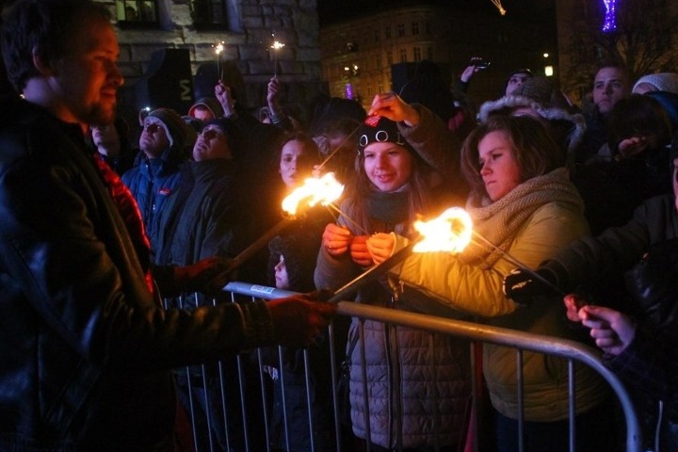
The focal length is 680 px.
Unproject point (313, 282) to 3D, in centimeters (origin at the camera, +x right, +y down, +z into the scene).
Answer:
(-16, 34, 410)

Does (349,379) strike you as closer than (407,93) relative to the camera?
Yes

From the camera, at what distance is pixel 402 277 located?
295cm

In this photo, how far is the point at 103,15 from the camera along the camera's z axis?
238 centimetres

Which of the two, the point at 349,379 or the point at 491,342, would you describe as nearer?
the point at 491,342

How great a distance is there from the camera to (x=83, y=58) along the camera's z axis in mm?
2316

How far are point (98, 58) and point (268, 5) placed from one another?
1070 cm

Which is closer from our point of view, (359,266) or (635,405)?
(635,405)

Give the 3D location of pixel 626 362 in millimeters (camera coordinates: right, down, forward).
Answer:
(932, 441, 2188)

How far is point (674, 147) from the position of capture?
8.69 ft

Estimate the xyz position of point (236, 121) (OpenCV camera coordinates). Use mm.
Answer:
(-1069, -1099, 7139)

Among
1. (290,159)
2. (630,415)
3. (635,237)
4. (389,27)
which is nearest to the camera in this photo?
(630,415)

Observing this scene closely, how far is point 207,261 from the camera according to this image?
3.09 meters

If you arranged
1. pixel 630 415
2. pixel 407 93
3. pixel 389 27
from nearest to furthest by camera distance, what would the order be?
pixel 630 415, pixel 407 93, pixel 389 27

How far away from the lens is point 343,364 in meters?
3.73

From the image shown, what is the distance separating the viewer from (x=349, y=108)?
7065 millimetres

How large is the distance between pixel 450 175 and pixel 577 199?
0.87 m

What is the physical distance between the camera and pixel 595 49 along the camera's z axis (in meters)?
55.2

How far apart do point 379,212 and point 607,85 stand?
294cm

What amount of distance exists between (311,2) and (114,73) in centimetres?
1108

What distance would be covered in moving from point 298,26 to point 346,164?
9091mm

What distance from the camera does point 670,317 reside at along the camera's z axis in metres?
2.35

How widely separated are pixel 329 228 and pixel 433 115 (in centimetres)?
108
